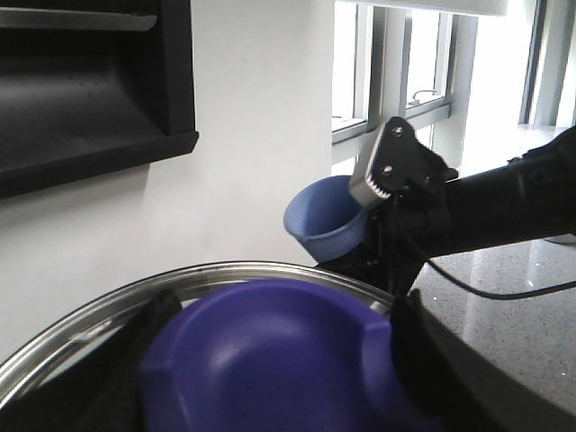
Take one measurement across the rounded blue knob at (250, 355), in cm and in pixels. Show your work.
True size ≈ 5.4 cm
Edge pixels: (144, 355), (391, 355)
Size in the image = 391 - 144 = 247 px
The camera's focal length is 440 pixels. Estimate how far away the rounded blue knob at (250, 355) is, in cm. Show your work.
Distance = focal length × true size / size in the image = 440 × 5.4 / 247 = 9.6 cm
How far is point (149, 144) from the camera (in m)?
0.39
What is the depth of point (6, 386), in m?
0.14
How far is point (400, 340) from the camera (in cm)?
10.6
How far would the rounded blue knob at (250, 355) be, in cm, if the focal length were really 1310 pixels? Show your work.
Distance = focal length × true size / size in the image = 1310 × 5.4 / 247 = 28.6 cm
